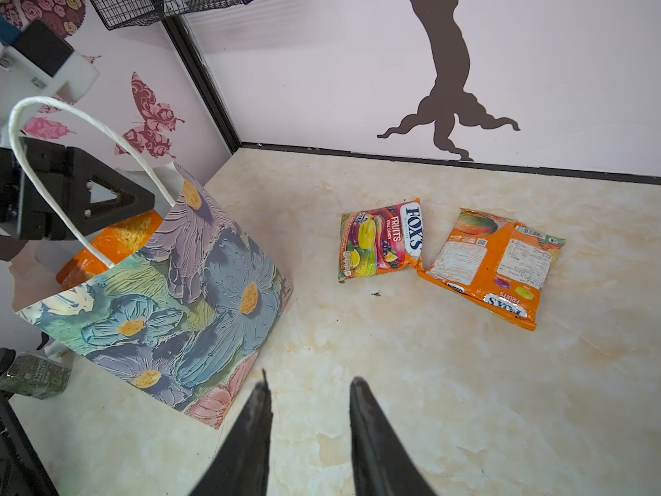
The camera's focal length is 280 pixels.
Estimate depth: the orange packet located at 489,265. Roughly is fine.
about 38 centimeters
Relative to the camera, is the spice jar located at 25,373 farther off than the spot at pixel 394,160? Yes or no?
no
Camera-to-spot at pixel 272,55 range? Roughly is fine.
about 59 centimeters
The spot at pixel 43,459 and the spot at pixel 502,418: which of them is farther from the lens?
the spot at pixel 43,459
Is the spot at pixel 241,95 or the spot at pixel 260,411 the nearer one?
the spot at pixel 260,411
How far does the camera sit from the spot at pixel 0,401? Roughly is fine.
about 46 centimeters
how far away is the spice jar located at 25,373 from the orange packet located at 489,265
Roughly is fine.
about 69 centimeters
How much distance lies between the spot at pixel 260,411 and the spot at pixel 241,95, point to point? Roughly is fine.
about 79 centimeters
